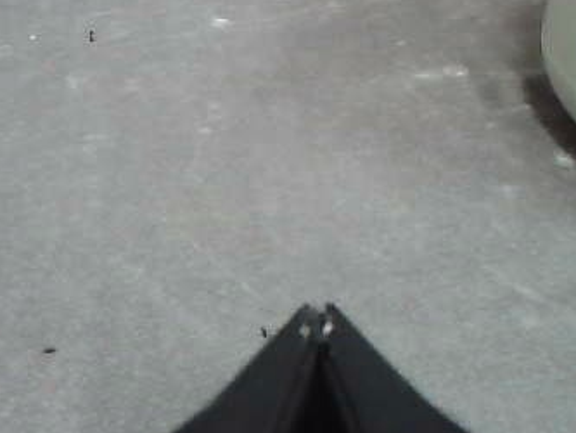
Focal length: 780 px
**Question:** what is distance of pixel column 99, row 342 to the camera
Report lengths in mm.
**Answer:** Approximately 277 mm.

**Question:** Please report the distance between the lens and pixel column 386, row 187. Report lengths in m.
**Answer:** Around 0.346 m.

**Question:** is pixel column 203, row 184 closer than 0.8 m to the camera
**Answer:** Yes.

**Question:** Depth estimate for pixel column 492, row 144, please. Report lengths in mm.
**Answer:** Around 374 mm.

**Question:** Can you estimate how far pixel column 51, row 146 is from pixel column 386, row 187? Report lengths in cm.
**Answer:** It's about 15.8 cm.

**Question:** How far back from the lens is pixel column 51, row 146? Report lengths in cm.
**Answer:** That's 37.2 cm.

